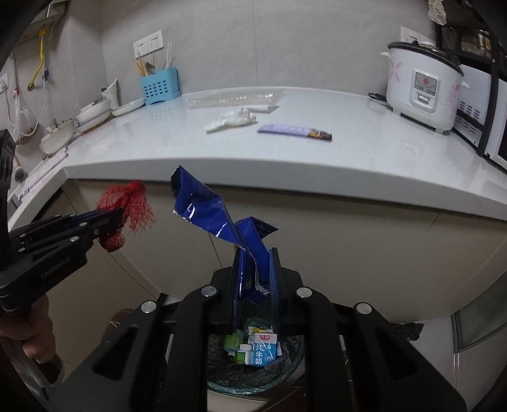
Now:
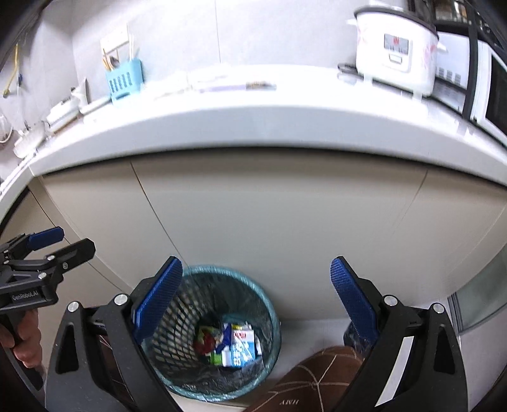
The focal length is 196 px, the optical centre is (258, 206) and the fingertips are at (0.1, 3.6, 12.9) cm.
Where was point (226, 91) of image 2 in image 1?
[286, 136]
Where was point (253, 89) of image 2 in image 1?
[313, 139]
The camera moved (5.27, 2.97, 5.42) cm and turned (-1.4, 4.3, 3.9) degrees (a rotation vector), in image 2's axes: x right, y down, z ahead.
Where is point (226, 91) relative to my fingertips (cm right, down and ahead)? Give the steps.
In image 1: (286, 136)
Lens distortion: too large to triangulate
Depth by eye ≈ 18.9 cm
Right of the camera ≈ -3.5 cm
Down from the camera ≈ -12.8 cm
From the fingertips = (right, down, depth) - fingertips = (-3.5, -12.8, 18.9) - (0.1, 3.6, 12.9) = (-3.6, -16.4, 6.0) cm
Between the fingers? no
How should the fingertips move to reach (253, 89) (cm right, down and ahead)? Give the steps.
In image 1: (313, 139)
Lens distortion: too large to triangulate
Depth by eye ≈ 18.3 cm
Right of the camera ≈ -0.6 cm
Down from the camera ≈ -12.5 cm
From the fingertips = (right, down, depth) - fingertips = (-0.6, -12.5, 18.3) - (0.1, 3.6, 12.9) = (-0.7, -16.1, 5.4) cm
Between the fingers? no
